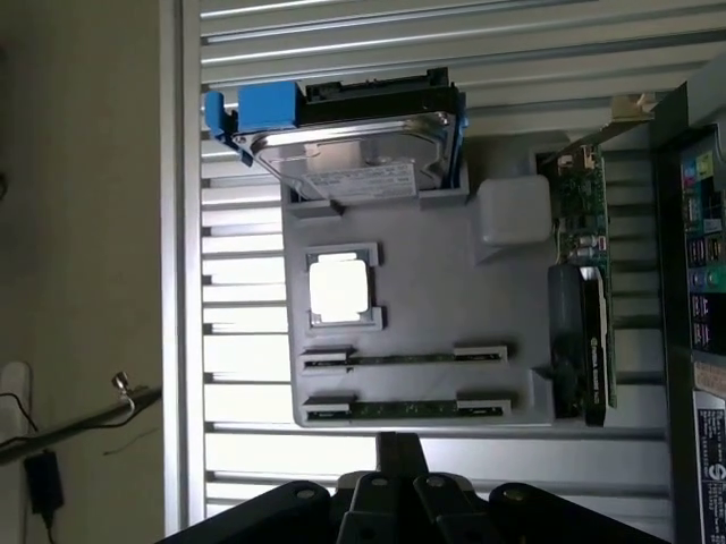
* **lens-to-point (48, 244) distance:** 1.36 m.
* **lens-to-point (324, 103) distance:** 0.20 m.
* **lens-to-point (421, 253) distance:** 0.33 m.
* **lens-to-point (112, 455) distance:** 1.29 m.
